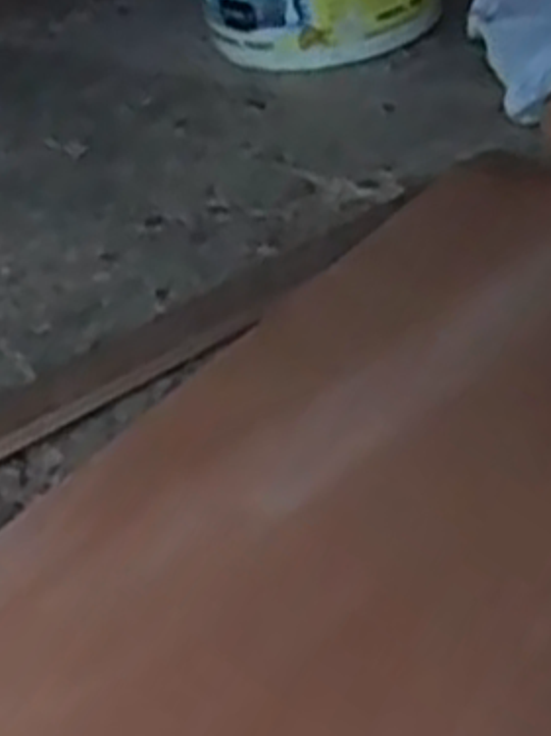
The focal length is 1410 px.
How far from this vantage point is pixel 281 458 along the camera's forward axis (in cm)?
80.5

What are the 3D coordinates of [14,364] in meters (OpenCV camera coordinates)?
(-0.200, -0.003, 1.079)

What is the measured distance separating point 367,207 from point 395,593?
1.947 feet

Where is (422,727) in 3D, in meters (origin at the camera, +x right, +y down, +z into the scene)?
(0.062, 0.152, 0.614)

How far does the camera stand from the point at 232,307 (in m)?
1.048

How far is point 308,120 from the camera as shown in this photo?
1.353 metres

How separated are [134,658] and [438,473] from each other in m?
0.194

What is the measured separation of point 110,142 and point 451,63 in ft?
1.173

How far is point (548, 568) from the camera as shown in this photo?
682mm

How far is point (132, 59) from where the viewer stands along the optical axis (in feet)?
4.916

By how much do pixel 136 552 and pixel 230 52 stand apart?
2.831 feet

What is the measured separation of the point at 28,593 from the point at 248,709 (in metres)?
0.146

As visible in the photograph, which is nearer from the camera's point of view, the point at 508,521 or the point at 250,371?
the point at 508,521

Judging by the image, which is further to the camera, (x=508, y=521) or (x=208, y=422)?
(x=208, y=422)

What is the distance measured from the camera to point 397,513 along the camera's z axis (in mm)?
738

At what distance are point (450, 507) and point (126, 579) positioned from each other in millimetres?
169

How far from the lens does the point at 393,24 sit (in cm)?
145.2

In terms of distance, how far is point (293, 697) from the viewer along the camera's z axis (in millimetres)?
640

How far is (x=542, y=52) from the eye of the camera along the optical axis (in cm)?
129.7

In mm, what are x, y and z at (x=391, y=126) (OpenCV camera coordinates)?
(110, -229, 1331)
